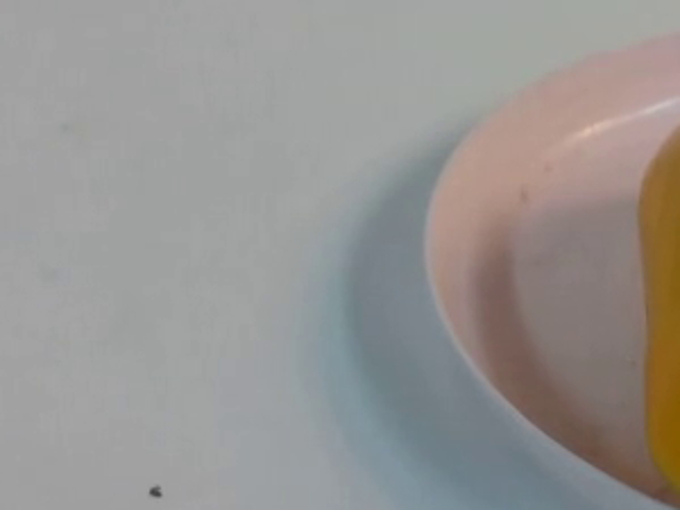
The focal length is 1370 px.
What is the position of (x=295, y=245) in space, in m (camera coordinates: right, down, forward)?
(-0.011, -0.002, 0.350)

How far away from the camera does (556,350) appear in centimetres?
31.0

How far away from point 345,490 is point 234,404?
1.45 inches

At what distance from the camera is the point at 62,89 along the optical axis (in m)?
0.416

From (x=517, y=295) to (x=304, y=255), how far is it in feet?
0.185

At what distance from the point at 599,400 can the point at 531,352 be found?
2.1 cm

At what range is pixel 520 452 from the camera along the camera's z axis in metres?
0.289

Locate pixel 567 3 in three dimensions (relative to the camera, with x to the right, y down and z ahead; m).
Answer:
(0.072, -0.079, 0.437)

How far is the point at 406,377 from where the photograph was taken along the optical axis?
0.310 meters

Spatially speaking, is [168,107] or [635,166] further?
[168,107]

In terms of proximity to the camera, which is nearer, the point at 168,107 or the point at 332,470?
the point at 332,470

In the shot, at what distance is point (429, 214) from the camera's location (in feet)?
1.064

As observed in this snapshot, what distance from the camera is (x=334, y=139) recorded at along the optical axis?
0.387 meters

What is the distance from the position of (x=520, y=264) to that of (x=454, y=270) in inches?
0.89

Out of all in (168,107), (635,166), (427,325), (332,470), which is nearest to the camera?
(332,470)

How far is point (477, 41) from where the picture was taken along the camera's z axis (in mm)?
423

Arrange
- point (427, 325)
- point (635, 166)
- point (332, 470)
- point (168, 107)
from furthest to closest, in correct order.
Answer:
point (168, 107) → point (635, 166) → point (427, 325) → point (332, 470)

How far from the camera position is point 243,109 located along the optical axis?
40.1 centimetres

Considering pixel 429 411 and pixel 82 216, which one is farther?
pixel 82 216

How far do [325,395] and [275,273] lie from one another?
0.151 feet

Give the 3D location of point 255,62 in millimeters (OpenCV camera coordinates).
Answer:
(-26, -58, 422)

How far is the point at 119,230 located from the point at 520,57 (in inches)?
5.27

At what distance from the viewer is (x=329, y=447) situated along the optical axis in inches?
11.60
